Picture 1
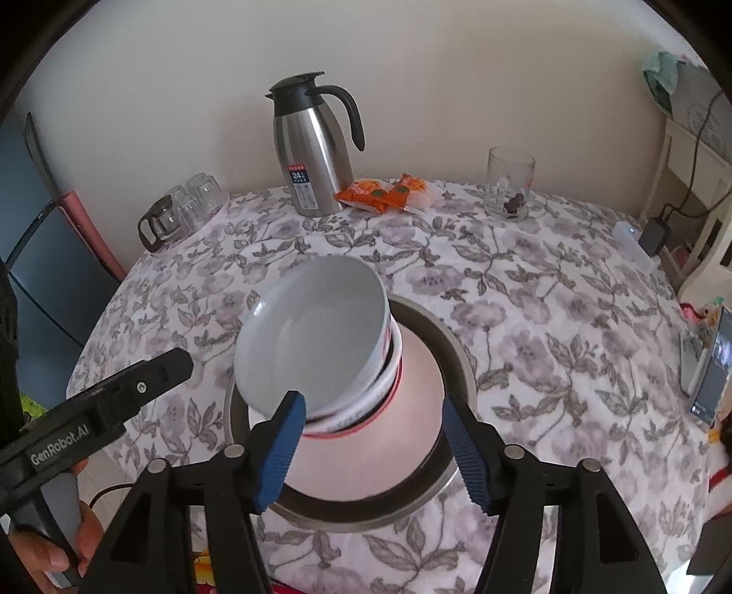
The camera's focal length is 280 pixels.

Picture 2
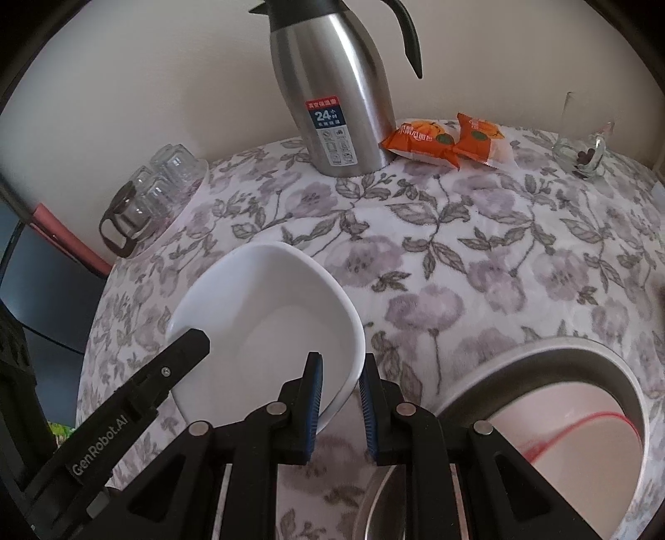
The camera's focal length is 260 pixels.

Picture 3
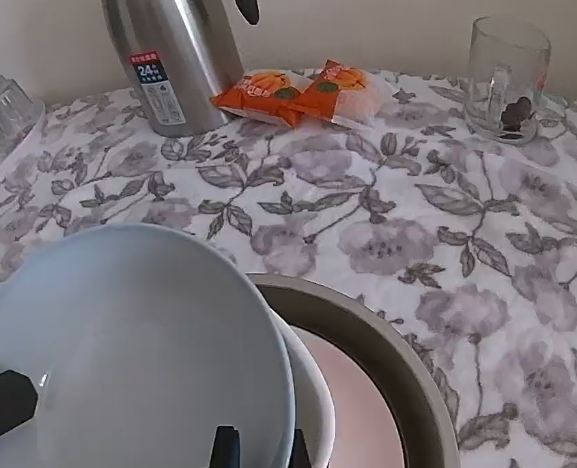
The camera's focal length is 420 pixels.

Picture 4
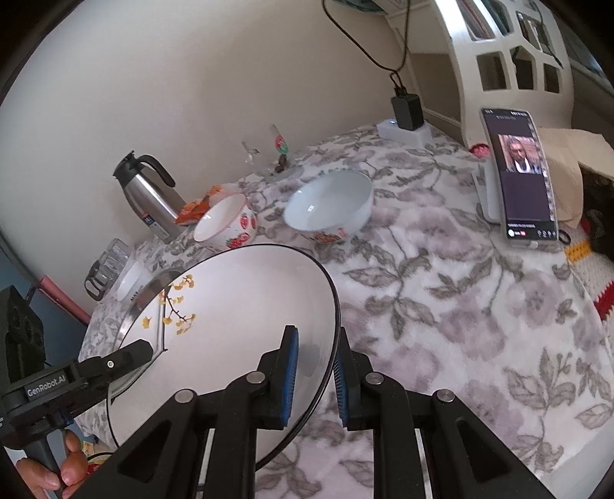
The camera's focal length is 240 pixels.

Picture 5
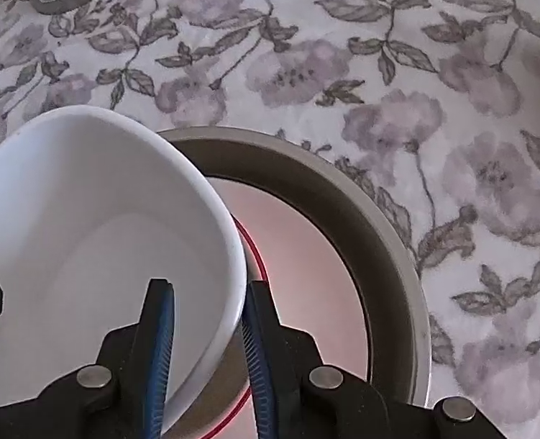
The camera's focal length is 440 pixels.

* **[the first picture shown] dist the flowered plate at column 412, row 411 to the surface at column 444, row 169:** 20.7 in
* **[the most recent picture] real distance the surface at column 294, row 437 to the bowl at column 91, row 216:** 5.0 in
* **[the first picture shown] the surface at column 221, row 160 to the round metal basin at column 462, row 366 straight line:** 30.5 in
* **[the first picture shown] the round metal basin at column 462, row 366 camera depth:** 9.2 in
